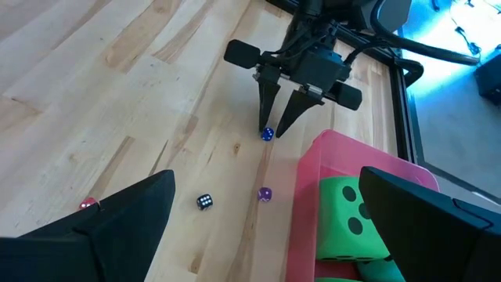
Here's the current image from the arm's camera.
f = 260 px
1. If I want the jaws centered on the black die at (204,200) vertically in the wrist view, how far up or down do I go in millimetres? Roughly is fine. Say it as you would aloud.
Down one hundred three millimetres.
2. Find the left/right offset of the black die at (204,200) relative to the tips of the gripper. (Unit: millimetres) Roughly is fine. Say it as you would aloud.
Left fifty-nine millimetres.
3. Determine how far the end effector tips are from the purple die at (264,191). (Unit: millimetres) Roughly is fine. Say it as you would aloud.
Two hundred six millimetres.
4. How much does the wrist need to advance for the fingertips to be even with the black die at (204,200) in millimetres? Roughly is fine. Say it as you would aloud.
One hundred forty-two millimetres.
